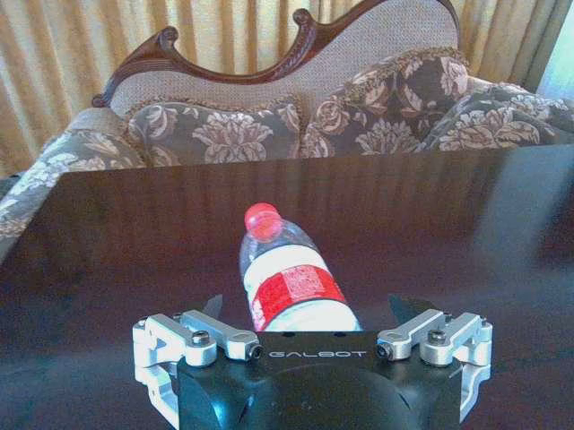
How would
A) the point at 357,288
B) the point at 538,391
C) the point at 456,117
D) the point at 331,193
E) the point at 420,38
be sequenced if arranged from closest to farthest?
the point at 538,391
the point at 357,288
the point at 331,193
the point at 456,117
the point at 420,38

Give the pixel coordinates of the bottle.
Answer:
(291,287)

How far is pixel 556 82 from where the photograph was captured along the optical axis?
6.571ft

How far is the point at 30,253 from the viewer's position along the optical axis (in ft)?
1.11

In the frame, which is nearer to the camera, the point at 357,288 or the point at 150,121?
the point at 357,288

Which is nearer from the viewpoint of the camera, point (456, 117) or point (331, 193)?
point (331, 193)

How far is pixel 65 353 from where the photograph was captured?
0.25 meters

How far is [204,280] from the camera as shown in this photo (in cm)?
32.0

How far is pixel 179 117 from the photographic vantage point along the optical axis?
131.1 cm

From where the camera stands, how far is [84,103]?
77.39 inches

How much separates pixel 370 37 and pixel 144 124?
1.04 meters

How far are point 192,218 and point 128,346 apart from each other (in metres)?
0.17

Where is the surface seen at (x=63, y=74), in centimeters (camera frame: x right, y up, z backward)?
(-119.7, 77.2, -186.1)

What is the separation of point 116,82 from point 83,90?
2.172 feet

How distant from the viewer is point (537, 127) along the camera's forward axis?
111.9cm

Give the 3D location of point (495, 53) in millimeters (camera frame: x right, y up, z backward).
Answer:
(1421, 1144, -2403)

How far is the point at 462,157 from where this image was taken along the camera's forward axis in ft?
1.86

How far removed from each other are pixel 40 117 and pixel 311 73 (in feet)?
4.94
